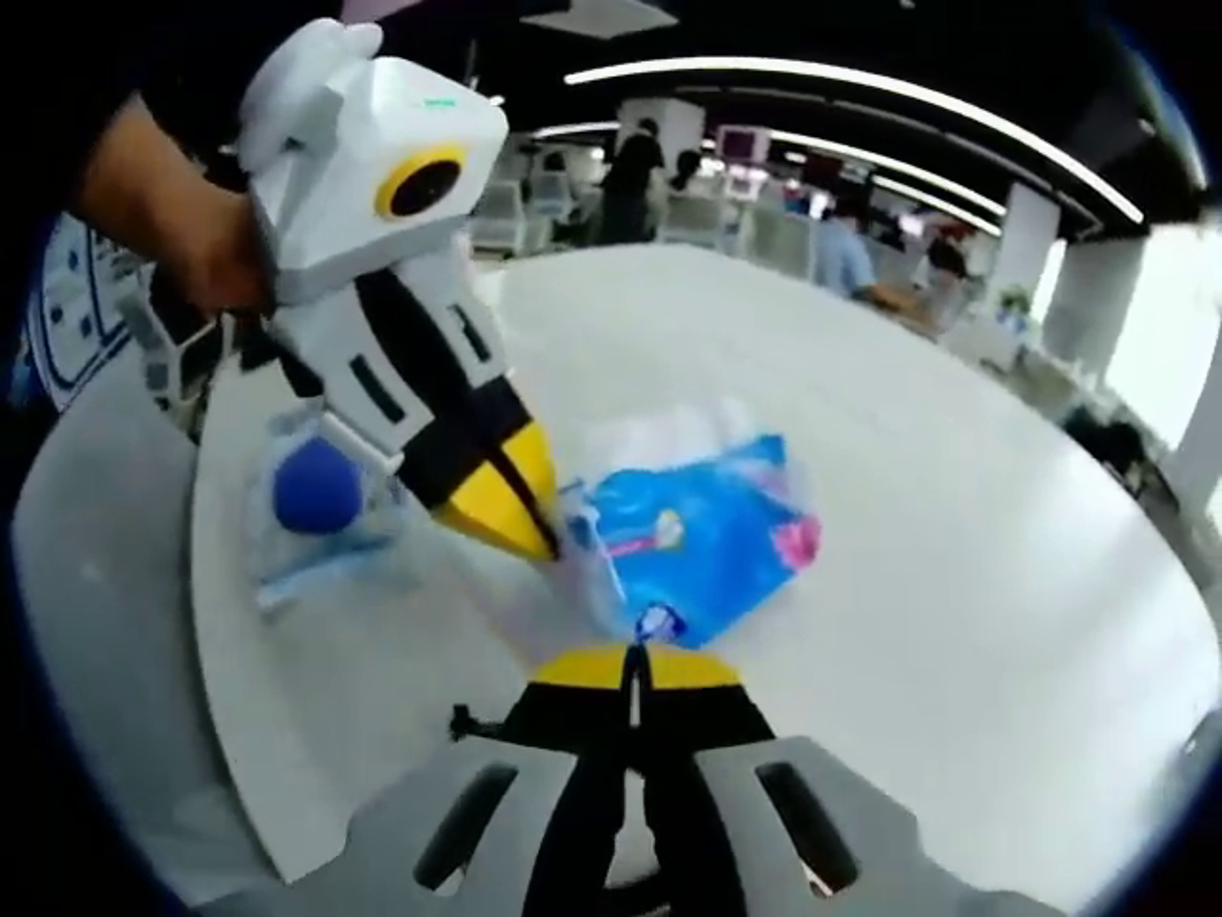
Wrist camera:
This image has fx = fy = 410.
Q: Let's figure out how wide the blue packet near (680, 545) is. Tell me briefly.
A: roughly 6.9 centimeters
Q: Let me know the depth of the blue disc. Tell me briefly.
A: Roughly 21.8 centimeters from the viewpoint.
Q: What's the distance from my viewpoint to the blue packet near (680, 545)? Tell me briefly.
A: Estimated at 15.4 centimeters.
